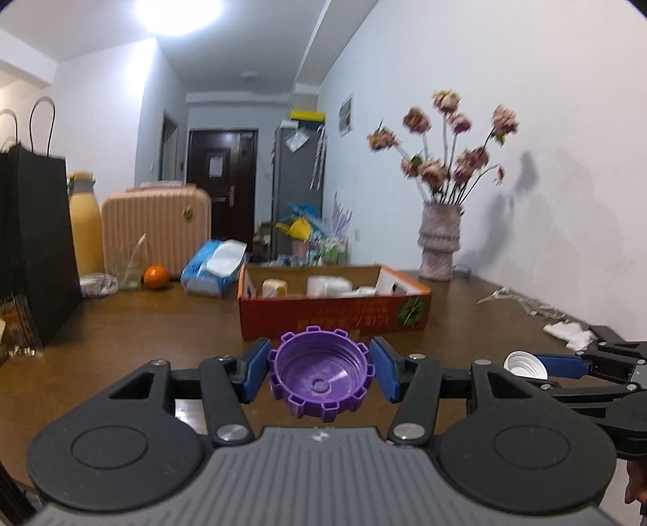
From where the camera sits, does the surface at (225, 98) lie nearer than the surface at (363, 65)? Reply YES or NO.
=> NO.
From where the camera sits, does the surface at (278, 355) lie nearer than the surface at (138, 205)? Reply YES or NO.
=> YES.
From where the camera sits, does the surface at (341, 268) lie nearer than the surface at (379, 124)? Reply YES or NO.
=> YES.
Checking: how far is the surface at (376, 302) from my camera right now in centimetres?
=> 48.4
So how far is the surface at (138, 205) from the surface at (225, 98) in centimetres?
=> 448.4
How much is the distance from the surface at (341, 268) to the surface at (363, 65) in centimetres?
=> 210.4
